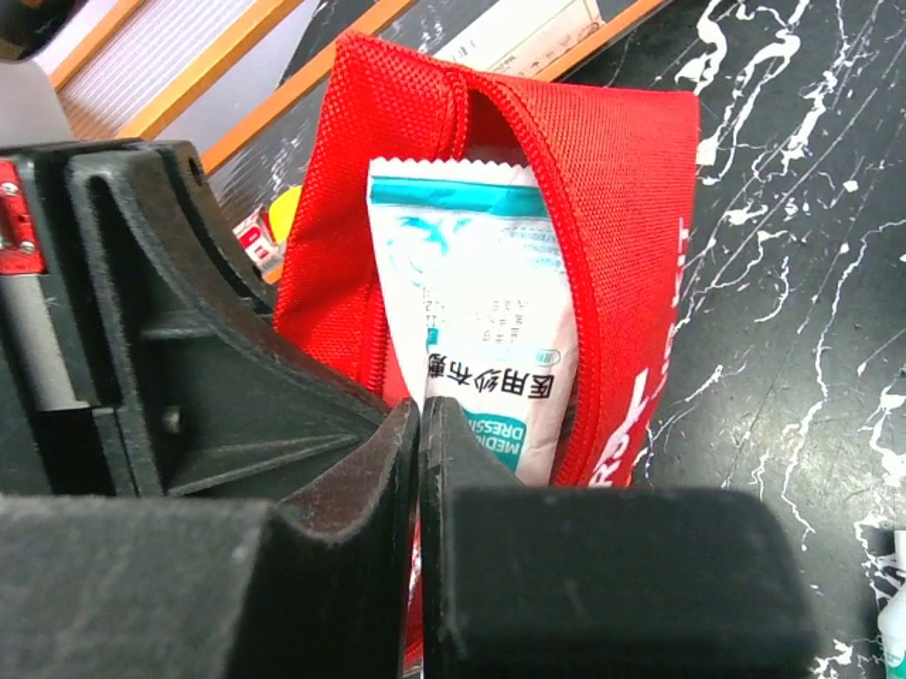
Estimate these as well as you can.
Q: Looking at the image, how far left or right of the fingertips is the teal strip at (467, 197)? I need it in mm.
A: right: 11 millimetres
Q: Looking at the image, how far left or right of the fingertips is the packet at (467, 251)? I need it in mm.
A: right: 11 millimetres
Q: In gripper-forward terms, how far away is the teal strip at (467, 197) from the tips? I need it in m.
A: around 0.013 metres
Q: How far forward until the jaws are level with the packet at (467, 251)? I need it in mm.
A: around 9 millimetres
